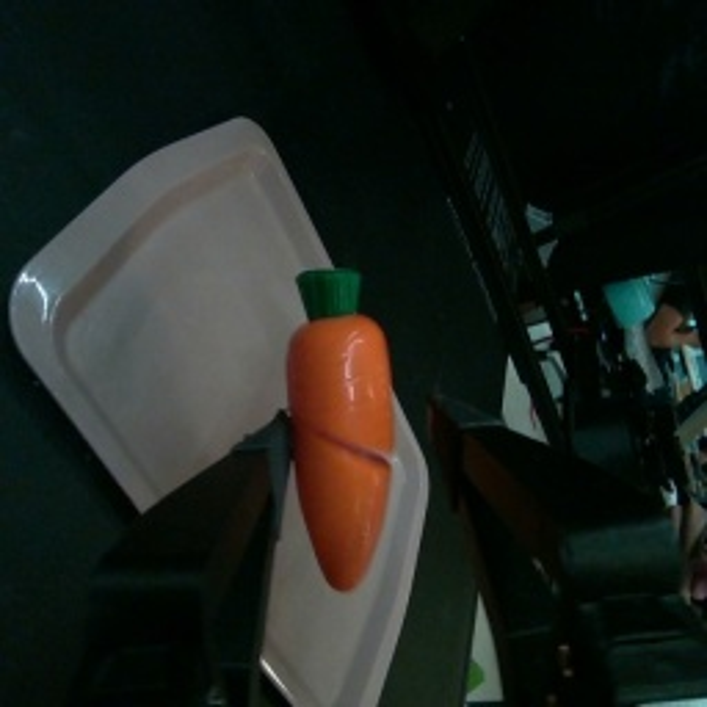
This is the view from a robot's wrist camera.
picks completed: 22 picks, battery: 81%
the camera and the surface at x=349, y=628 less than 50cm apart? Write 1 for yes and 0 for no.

1

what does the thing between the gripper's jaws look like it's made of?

shiny hard plastic

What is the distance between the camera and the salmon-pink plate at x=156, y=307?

About 20.5cm

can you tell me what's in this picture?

a toy carrot with a green top sits between two dark gripper jaws, over a pale tray on a dark surface, with a cluttered background off to the right.

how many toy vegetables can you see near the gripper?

there's just one.

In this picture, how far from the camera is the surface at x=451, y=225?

About 49.5cm

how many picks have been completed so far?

22 picks have been completed.

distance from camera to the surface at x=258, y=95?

About 28.4cm

